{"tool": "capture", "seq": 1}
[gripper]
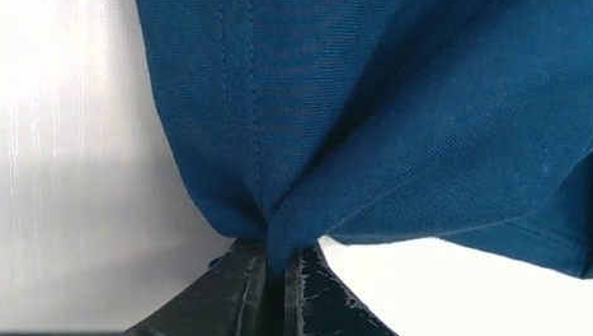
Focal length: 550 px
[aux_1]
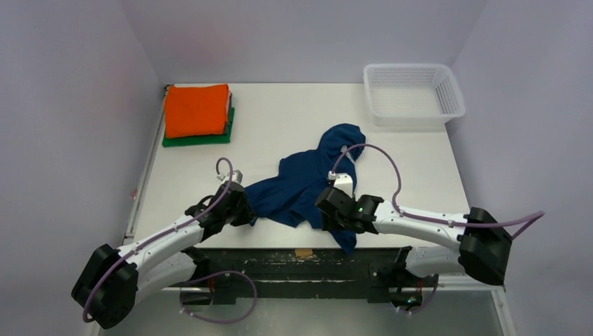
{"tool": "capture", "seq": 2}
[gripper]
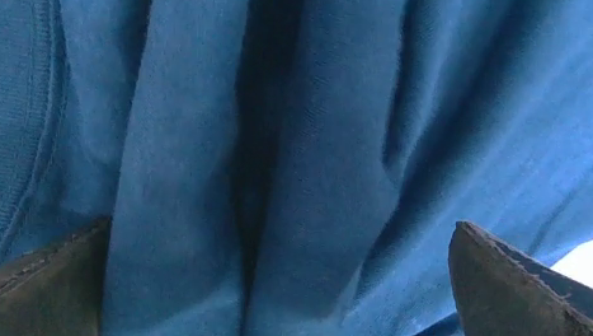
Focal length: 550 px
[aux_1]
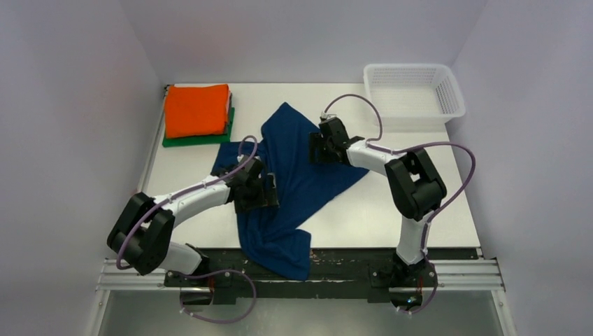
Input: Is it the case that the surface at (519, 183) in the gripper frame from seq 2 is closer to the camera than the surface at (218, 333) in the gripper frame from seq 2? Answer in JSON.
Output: {"result": false}
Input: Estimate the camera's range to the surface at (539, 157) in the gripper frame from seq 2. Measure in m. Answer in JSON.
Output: {"result_m": 0.178}
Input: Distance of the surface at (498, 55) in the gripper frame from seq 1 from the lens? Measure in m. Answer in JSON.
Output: {"result_m": 0.139}
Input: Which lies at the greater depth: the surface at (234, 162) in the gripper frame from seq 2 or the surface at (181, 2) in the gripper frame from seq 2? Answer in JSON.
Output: {"result": "surface at (234, 162) in the gripper frame from seq 2"}
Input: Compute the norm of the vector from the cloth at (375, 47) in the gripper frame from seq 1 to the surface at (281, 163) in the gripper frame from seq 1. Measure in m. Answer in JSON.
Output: {"result_m": 0.038}
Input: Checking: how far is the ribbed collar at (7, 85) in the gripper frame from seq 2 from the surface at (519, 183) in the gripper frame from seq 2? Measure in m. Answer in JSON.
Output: {"result_m": 0.153}
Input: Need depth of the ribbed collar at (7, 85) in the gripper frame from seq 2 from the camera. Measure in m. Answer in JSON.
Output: {"result_m": 0.116}
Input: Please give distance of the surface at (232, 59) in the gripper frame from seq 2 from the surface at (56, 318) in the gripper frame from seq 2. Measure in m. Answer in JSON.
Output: {"result_m": 0.064}
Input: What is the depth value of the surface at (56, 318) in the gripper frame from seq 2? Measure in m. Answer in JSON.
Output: {"result_m": 0.114}
